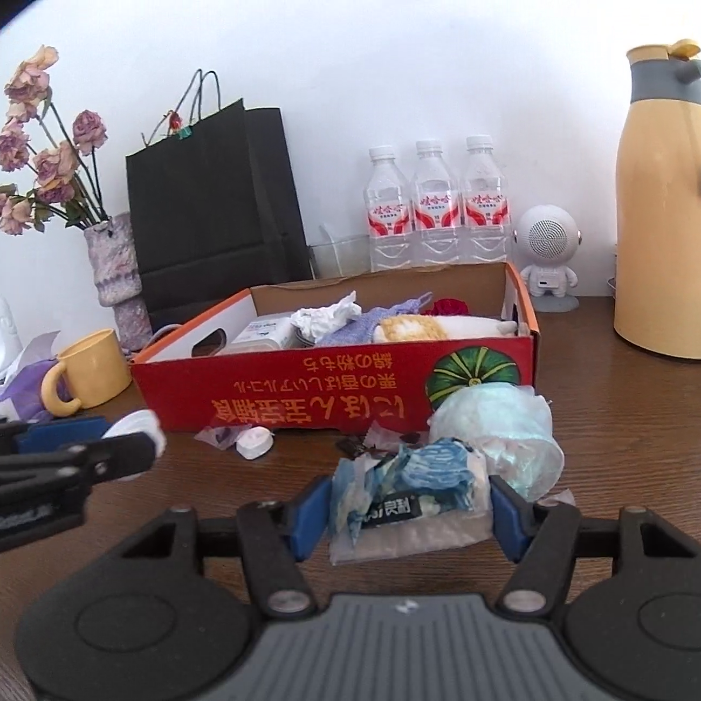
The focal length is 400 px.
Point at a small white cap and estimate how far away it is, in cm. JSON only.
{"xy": [255, 444], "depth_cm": 27.4}
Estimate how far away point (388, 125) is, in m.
0.467
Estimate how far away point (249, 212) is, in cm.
44.2
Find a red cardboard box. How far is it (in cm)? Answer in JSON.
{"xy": [321, 399], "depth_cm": 27.2}
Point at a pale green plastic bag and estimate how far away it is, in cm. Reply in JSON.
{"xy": [494, 432], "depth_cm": 18.3}
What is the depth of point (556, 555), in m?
0.070
